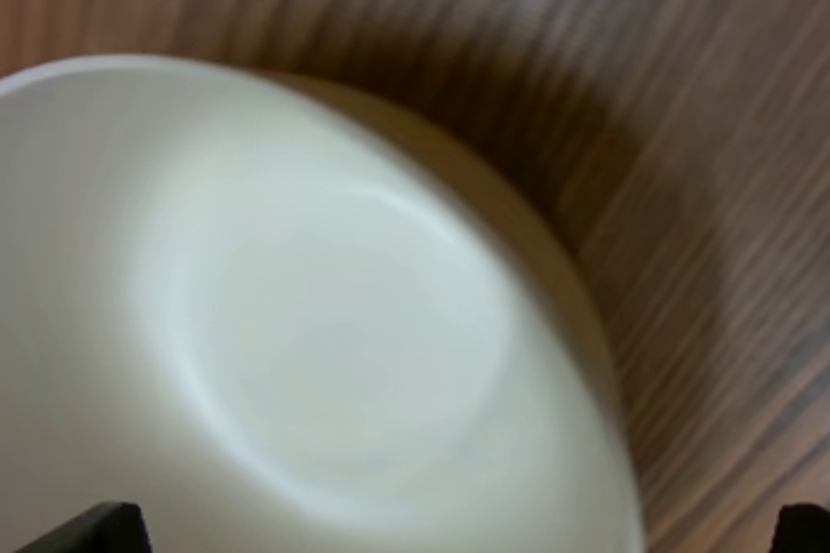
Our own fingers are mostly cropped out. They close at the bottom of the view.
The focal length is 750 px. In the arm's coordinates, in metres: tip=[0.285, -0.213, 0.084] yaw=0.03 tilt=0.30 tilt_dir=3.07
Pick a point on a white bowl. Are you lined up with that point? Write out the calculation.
White bowl: at (234, 320)
Going straight down, the gripper lands at: (558, 289)
Gap right in the image: about -0.090 m
Gap up in the image: about -0.023 m
Image right, in the arm's axes = (cos(yaw), sin(yaw)) = (cos(0.03), sin(0.03)) = (1.000, 0.030)
Image up, in the arm's axes = (-sin(yaw), cos(yaw)) = (-0.030, 1.000)
Move = gap right * image right + gap up * image up = -0.090 * (1.000, 0.030) + (-0.023) * (-0.030, 1.000) = (-0.089, -0.026) m
New position = tip + move = (0.285, -0.213) + (-0.089, -0.026) = (0.196, -0.239) m
Length of the move = sqrt((-0.089)^2 + (-0.026)^2) = 0.093 m
Lined up (within 0.02 m)? 0.093 >= 0.02, so no
